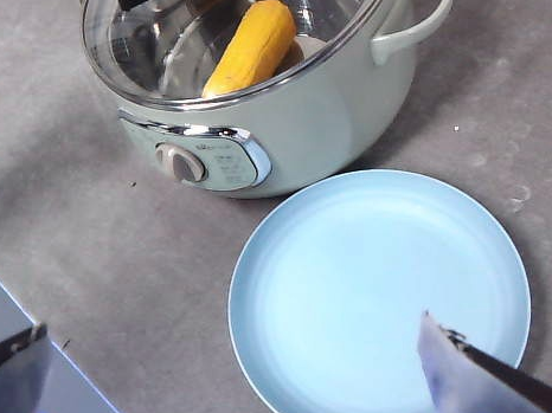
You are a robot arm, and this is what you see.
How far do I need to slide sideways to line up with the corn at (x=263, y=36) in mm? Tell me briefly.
Something like 19 mm to the right.
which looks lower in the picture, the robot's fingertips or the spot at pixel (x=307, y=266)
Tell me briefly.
In the picture, the robot's fingertips appear lower than the spot at pixel (x=307, y=266).
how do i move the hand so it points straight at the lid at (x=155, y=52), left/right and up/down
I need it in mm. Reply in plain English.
73 mm to the left and 52 mm up, then it's aligned.
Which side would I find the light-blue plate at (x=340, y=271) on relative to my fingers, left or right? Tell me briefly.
Right, no doubt.
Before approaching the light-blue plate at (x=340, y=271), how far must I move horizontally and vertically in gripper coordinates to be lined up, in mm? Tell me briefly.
Go 76 mm to the right and 99 mm down.
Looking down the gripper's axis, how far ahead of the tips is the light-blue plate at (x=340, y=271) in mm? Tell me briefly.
It's 249 mm.
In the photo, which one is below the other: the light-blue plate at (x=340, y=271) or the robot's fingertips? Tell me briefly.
In the photo, the robot's fingertips are below the light-blue plate at (x=340, y=271).
